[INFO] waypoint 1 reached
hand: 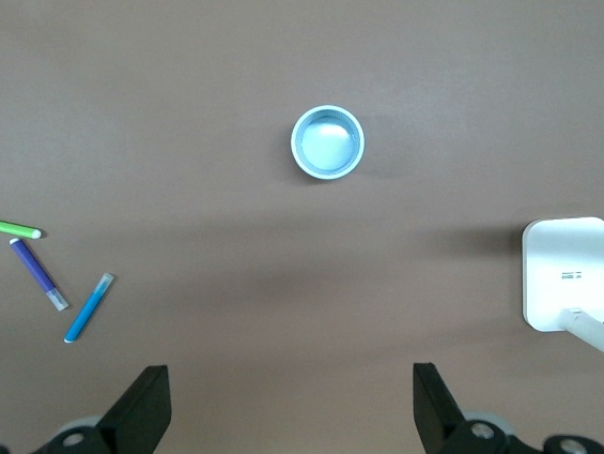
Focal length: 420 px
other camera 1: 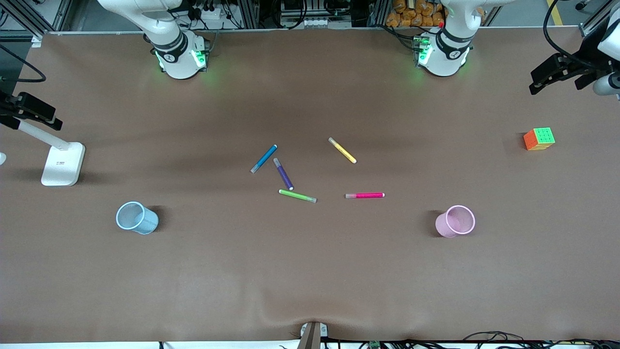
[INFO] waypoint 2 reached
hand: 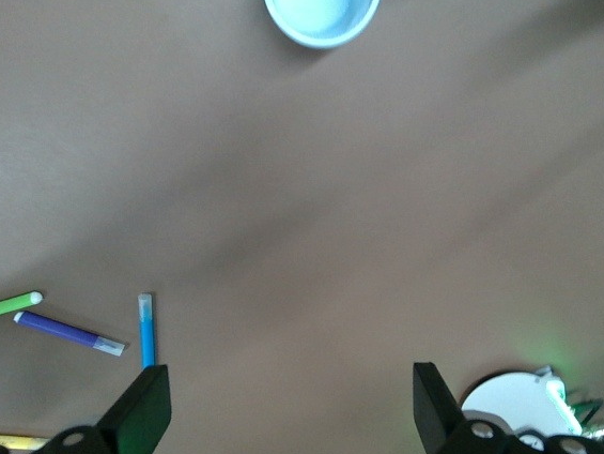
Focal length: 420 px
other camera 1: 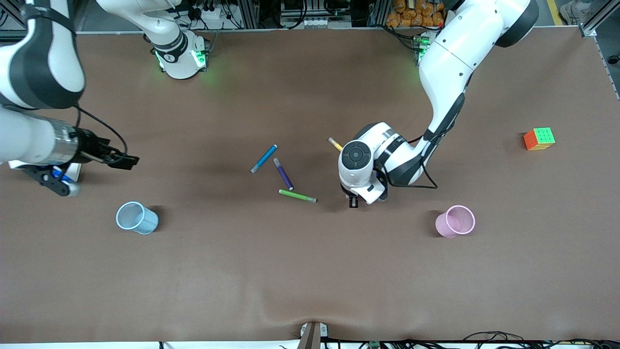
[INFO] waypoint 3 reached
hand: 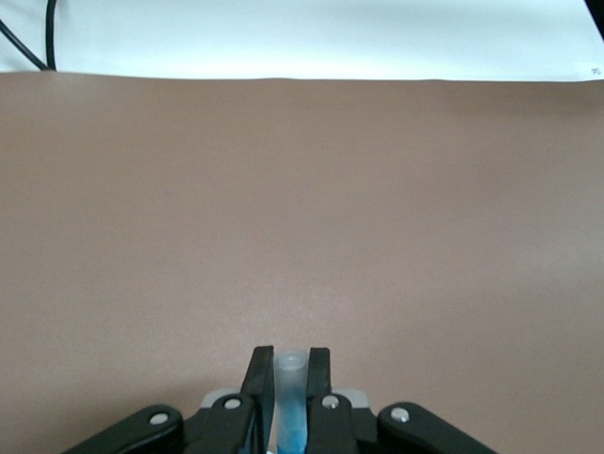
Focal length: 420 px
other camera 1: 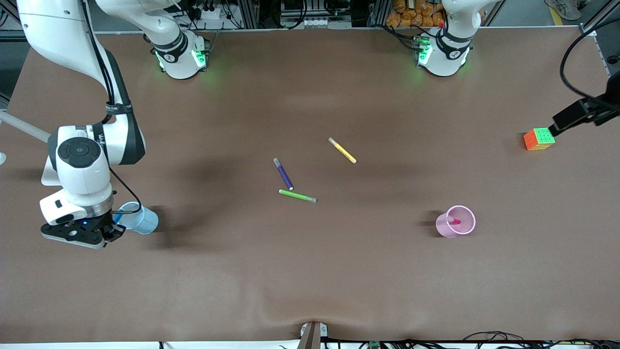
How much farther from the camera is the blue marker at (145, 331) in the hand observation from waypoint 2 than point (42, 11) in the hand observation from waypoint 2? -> It's 6.1 inches deeper.
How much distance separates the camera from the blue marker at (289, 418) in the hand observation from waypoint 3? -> It's about 6.0 inches away.
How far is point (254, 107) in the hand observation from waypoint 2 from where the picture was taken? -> Looks like 17.1 inches.
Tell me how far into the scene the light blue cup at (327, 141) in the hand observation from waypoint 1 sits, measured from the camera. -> It's roughly 23.5 inches from the lens.
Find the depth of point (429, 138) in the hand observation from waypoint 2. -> That's 18.0 inches.
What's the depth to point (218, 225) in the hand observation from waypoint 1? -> Roughly 25.1 inches.
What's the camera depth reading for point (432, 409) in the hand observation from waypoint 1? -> Estimated at 4.8 inches.
